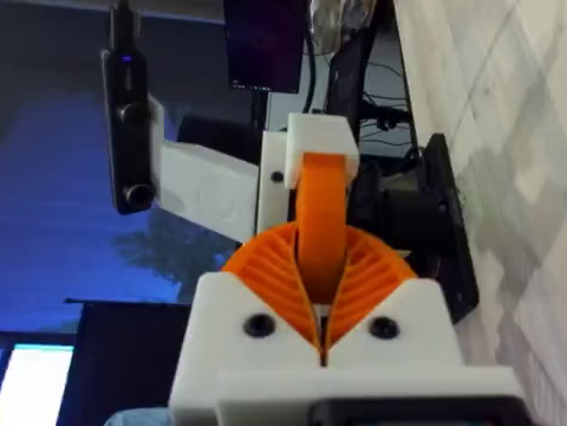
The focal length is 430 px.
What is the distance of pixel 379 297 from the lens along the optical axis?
15.7cm

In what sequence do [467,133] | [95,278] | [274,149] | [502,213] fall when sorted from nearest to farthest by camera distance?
1. [274,149]
2. [502,213]
3. [467,133]
4. [95,278]

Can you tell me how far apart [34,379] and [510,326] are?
7.921ft

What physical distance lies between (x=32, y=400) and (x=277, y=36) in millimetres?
2019

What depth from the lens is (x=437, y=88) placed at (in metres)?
0.496

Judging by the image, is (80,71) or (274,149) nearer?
(274,149)

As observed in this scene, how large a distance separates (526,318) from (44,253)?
8.312ft

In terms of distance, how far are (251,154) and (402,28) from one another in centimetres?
44.4

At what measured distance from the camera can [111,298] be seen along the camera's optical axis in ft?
7.674

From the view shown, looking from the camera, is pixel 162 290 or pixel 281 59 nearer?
pixel 281 59

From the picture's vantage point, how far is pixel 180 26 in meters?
3.143

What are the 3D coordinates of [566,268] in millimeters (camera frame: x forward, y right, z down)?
(262, 179, 35)

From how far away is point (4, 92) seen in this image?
2.740 m

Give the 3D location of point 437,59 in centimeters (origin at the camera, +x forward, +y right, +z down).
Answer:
(50.1, 18.4, -18.3)

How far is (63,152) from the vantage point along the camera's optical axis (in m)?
2.627

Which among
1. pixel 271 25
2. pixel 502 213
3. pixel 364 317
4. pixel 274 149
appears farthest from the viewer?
pixel 271 25

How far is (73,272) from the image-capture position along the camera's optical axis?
93.11 inches

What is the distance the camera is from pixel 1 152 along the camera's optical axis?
101.48 inches

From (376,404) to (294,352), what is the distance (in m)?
0.033

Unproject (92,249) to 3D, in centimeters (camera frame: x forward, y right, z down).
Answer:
(242.7, -103.3, 19.5)

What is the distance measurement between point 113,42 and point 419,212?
0.988 ft

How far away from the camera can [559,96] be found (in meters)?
0.279

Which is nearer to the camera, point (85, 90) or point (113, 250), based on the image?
point (113, 250)
